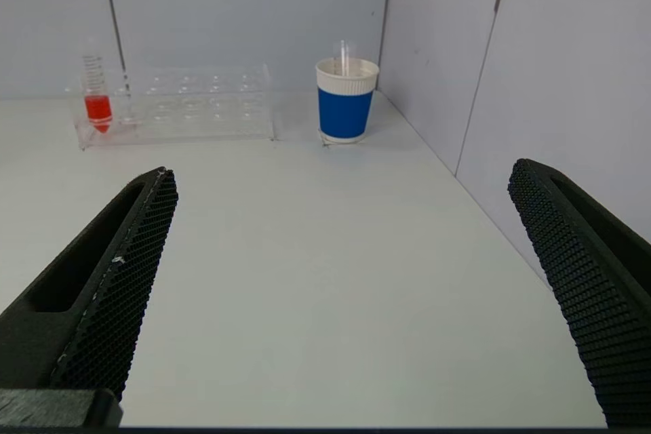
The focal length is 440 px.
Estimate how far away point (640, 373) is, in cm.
7.5
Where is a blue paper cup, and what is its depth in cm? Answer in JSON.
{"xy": [343, 90], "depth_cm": 51.2}
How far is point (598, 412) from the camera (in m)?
0.27
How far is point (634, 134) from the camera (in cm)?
27.2
